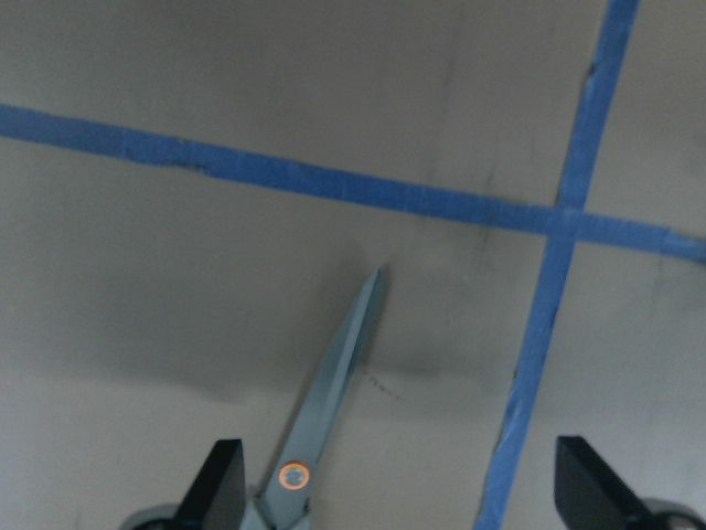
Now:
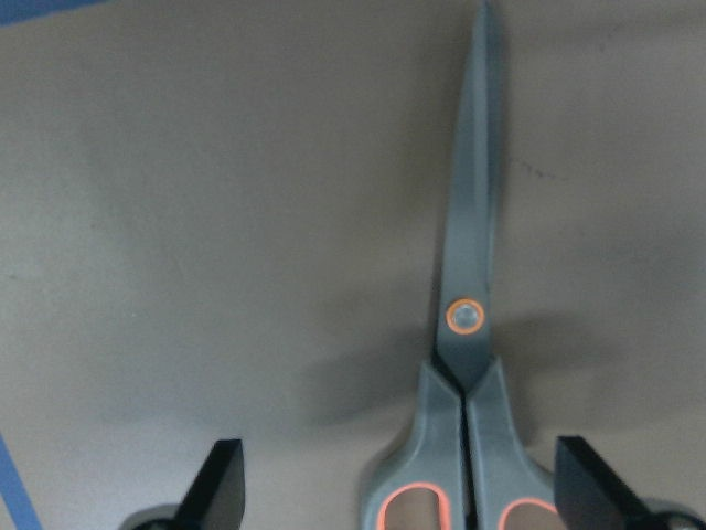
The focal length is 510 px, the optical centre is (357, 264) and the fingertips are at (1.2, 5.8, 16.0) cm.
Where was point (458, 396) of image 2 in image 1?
out of view
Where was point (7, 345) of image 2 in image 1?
out of view
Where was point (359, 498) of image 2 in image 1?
out of view
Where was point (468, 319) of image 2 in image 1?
[295, 479]
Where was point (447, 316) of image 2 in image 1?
[280, 472]
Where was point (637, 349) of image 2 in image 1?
out of view
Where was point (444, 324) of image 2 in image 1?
[276, 477]
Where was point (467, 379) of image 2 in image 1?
[281, 521]
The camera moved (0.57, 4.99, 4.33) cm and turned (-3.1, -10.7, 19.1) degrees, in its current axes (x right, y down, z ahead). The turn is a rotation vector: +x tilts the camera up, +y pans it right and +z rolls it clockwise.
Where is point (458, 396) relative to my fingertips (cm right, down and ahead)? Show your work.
Match in image 1: out of view, so can't triangulate
Depth by eye ≈ 15.0 cm
Right of the camera = (x - centre x) * depth / focal length = (458 - 357) * 15.0 / 510 = 3.0 cm
Down from the camera = (y - centre y) * depth / focal length = (396 - 264) * 15.0 / 510 = 3.9 cm
From the fingertips = (right, down, depth) - fingertips = (3.0, 3.9, 15.0) - (1.2, 5.8, 16.0) = (1.8, -1.9, -1.0) cm
Between the fingers? no
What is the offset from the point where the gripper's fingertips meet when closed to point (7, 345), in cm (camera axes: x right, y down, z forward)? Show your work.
Match in image 1: out of view, so can't triangulate
Depth by eye ≈ 16.4 cm
Right of the camera = (x - centre x) * depth / focal length = (7 - 357) * 16.4 / 510 = -11.3 cm
Down from the camera = (y - centre y) * depth / focal length = (345 - 264) * 16.4 / 510 = 2.6 cm
From the fingertips = (right, down, depth) - fingertips = (-11.3, 2.6, 16.4) - (1.2, 5.8, 16.0) = (-12.5, -3.2, 0.4) cm
Between the fingers? no
